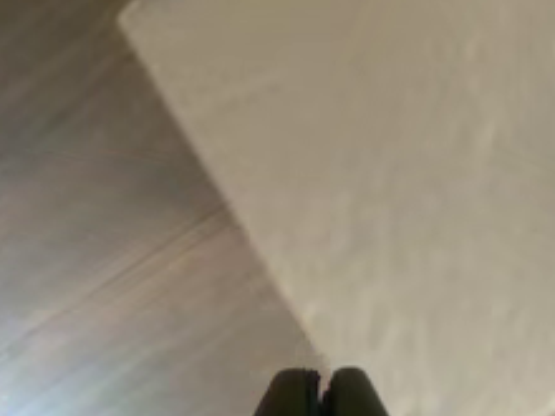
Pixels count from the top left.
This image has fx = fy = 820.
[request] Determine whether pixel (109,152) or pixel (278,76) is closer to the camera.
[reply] pixel (278,76)
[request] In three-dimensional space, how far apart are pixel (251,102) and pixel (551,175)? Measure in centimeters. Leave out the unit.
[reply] 7.3
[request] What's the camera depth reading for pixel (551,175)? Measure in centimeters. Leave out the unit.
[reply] 19.1
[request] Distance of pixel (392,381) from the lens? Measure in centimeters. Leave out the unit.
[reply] 20.1
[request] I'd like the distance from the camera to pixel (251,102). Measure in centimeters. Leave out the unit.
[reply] 18.7
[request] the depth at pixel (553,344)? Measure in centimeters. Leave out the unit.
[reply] 20.0
